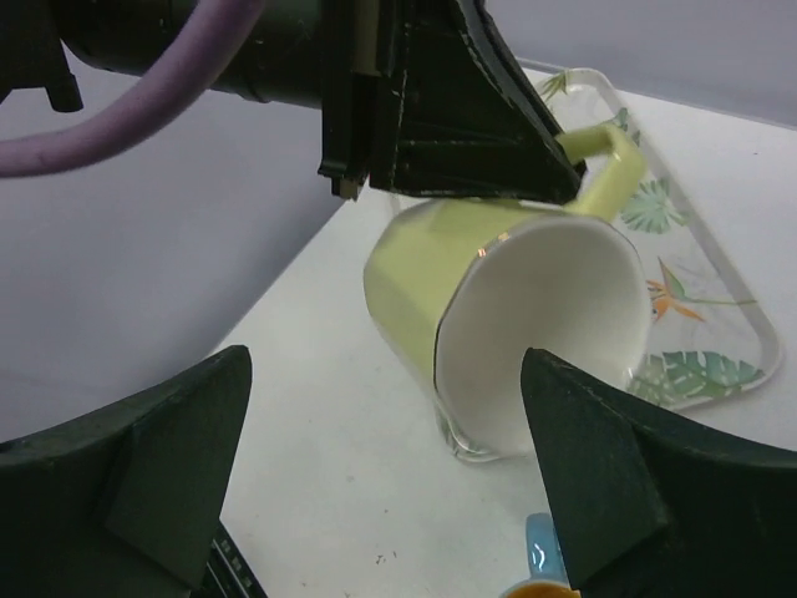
Question: Does reaching the pale yellow-green mug near [471, 280] with the camera take a longer move than reaching the blue mug near [541, 569]?
Answer: no

Question: If the blue mug near [541, 569] were pushed to the left in the image, would it end up nearer the photo's centre?
Answer: yes

Question: If you covered the half of the photo that does show the blue mug near [541, 569], which half would stay visible, left or right?
Answer: left

